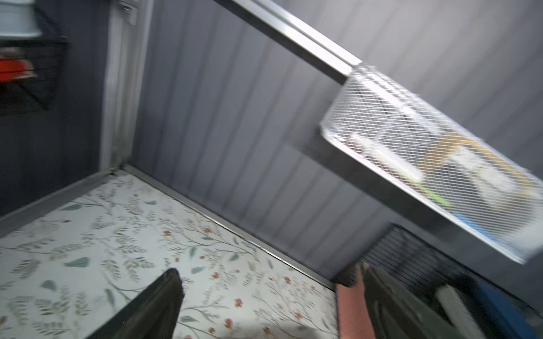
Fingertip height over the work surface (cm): 32.8
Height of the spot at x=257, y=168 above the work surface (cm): 18.1
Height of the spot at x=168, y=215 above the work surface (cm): 0.0
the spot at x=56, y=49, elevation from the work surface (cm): 25.1
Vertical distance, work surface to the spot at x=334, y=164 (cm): 28.8
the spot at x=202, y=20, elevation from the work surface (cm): 39.5
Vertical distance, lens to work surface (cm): 40.8
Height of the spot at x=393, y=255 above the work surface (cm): 17.7
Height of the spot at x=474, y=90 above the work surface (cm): 52.6
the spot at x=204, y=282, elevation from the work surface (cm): 0.0
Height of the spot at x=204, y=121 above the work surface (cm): 21.5
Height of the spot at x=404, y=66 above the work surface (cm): 50.1
